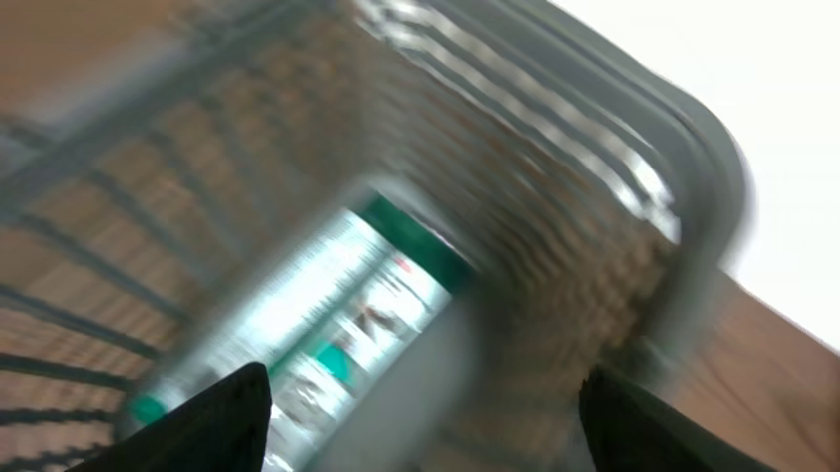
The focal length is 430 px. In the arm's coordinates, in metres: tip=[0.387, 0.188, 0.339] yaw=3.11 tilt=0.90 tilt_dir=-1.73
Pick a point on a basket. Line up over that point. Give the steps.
Basket: pixel (462, 96)
Spot straight below the gripper: (364, 420)
Offset right in the image ≈ 0.055 m
Offset up in the image ≈ 0.232 m
Image right, in the arm's axes = (cos(yaw), sin(yaw)) = (cos(3.11), sin(3.11)) = (-1.000, 0.032)
Image up, in the arm's axes = (-sin(yaw), cos(yaw)) = (-0.032, -1.000)
Move = offset right × image right + offset up × image up = 0.055 × (-1.000, 0.032) + 0.232 × (-0.032, -1.000) = (-0.062, -0.230) m
Target = tip + move = (0.387, 0.188) + (-0.062, -0.230) = (0.325, -0.042) m
Length of the move = √((-0.062)² + (-0.230)²) = 0.238 m
Lined up to begin with (within 0.02 m)? 0.238 ≥ 0.02, so no
